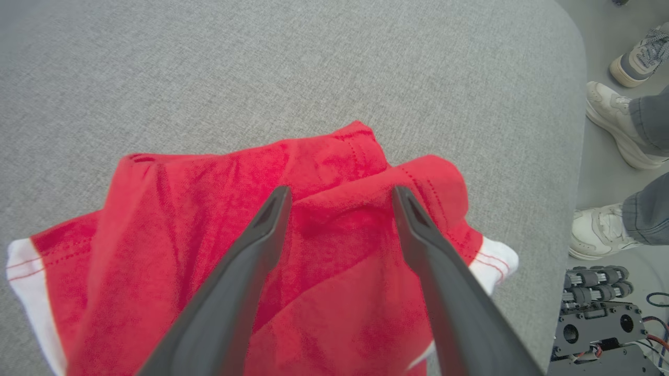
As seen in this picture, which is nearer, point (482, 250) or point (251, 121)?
point (482, 250)

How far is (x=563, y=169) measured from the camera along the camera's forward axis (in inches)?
7.85

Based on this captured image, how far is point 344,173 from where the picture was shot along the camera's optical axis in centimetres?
12.8

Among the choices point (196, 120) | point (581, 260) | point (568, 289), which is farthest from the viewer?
point (581, 260)

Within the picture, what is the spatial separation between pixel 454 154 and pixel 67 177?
0.771 feet

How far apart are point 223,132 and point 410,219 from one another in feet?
0.40

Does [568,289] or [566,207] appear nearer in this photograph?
[566,207]

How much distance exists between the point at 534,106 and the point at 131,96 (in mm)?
301

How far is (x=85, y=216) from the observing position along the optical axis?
125mm

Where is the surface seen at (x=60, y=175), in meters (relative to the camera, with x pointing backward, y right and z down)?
(-0.134, -0.153, -0.002)

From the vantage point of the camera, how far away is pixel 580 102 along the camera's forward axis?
0.773 feet

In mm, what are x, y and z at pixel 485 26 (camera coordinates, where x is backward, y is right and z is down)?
(-229, 139, -141)

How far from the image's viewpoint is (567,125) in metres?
0.22

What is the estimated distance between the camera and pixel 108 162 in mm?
140

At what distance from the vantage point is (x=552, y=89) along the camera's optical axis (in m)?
0.22

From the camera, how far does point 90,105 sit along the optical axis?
152 mm

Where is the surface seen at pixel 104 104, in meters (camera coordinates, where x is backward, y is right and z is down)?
(-0.153, -0.143, -0.047)

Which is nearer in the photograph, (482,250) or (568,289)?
(482,250)

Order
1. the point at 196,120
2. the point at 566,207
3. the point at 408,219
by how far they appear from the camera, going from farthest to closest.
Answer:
1. the point at 566,207
2. the point at 196,120
3. the point at 408,219

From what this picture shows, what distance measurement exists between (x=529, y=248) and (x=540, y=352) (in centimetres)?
6.4

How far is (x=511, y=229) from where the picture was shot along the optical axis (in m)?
0.17

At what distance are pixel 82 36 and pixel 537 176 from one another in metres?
0.35

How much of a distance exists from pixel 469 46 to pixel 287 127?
6.90 inches
